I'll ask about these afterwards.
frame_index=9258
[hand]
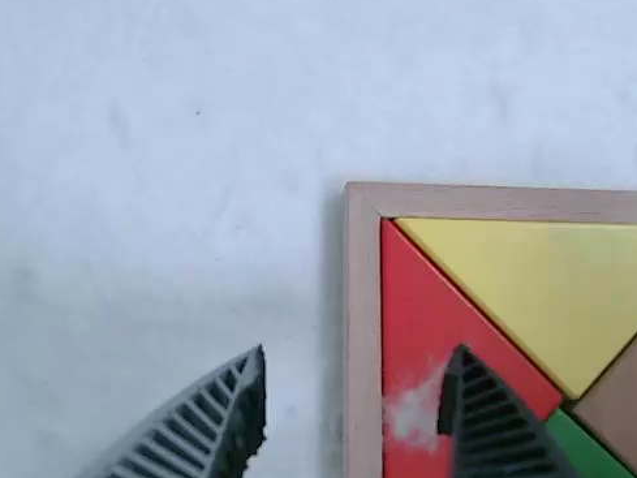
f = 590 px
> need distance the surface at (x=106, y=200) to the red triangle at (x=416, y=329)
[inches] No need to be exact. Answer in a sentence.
I'd say 4 in.
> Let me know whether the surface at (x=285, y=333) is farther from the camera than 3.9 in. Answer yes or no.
Yes.
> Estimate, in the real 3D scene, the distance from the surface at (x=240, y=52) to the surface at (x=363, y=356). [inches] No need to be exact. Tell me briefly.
Just about 4 in.
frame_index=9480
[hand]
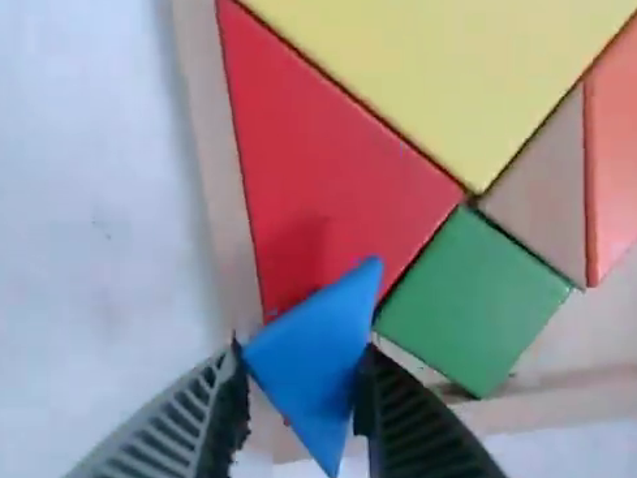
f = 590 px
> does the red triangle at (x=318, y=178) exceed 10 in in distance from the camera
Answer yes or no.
No.
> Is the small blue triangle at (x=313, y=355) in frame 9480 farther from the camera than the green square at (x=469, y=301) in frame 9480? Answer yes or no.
No.
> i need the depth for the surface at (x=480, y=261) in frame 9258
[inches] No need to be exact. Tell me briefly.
6 in from the camera.
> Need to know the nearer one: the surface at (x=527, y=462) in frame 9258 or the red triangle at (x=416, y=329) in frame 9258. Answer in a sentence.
That's the surface at (x=527, y=462) in frame 9258.
